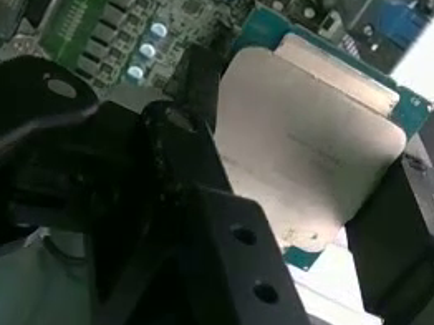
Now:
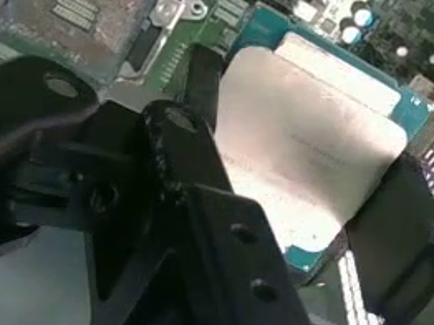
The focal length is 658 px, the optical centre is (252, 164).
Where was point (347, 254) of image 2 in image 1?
hidden
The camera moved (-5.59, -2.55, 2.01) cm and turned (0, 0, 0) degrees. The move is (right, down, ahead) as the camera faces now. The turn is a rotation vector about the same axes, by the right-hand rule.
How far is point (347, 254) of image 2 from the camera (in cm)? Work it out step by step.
Match in image 1: hidden, so can't triangulate
Depth: about 31.8 cm
